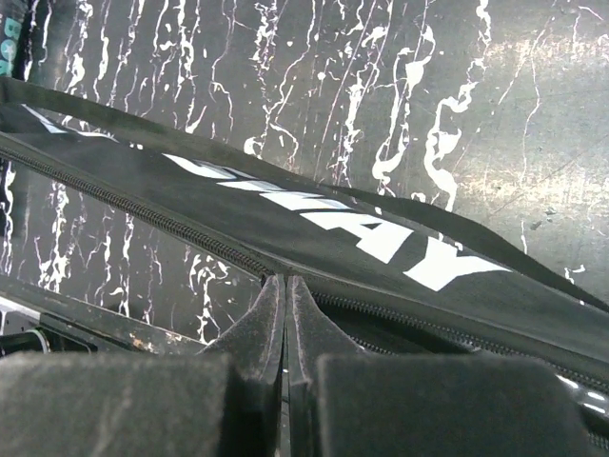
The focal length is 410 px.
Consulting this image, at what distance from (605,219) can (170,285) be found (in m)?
0.369

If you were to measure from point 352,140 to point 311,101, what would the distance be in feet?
0.179

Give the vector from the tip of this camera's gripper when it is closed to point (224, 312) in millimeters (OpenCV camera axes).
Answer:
(-70, 59, 239)

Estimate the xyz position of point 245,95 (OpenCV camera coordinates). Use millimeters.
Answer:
(-56, -127, 392)

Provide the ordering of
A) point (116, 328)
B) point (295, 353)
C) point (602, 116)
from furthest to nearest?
point (116, 328)
point (602, 116)
point (295, 353)

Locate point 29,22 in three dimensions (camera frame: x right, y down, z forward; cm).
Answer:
(-40.4, -30.2, 58.6)

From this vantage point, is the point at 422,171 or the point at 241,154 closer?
the point at 422,171

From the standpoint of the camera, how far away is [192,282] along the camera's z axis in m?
0.408

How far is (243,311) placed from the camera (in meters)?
0.378

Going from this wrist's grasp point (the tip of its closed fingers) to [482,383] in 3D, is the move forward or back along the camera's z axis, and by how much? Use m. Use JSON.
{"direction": "back", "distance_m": 0.116}

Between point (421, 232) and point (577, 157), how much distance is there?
108 millimetres

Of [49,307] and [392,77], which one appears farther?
[49,307]

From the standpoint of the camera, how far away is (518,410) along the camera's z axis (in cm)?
3.2

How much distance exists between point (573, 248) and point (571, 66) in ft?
0.384

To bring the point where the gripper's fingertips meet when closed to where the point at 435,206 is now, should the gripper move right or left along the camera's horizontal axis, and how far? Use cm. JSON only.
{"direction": "right", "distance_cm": 10.1}

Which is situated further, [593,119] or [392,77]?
[392,77]

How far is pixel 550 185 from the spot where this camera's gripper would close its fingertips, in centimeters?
21.1

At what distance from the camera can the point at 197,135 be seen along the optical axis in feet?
1.310

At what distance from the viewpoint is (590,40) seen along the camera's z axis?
0.868 feet

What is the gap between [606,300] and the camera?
9.92 inches

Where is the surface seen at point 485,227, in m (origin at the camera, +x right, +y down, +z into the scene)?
(0.124, -0.001, 0.286)

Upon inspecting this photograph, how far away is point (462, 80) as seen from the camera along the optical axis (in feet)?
0.982

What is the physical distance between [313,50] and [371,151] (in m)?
0.109

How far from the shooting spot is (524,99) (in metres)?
0.280

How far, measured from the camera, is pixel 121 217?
18.37 inches

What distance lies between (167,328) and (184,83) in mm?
259

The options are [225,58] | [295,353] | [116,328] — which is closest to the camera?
[295,353]
